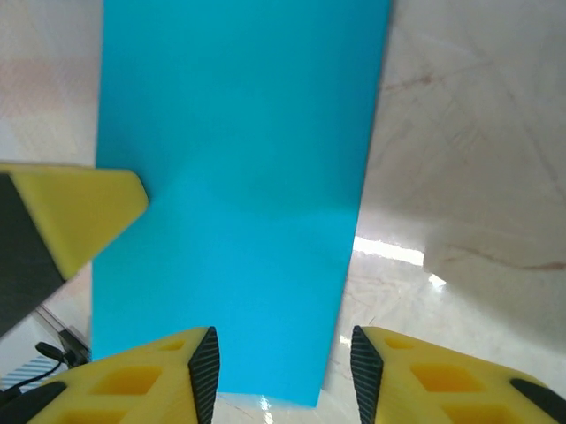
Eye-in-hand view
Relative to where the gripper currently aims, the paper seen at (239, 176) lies 1.6 centimeters left and 2.8 centimeters up.
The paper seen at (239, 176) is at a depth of 12.8 centimeters.
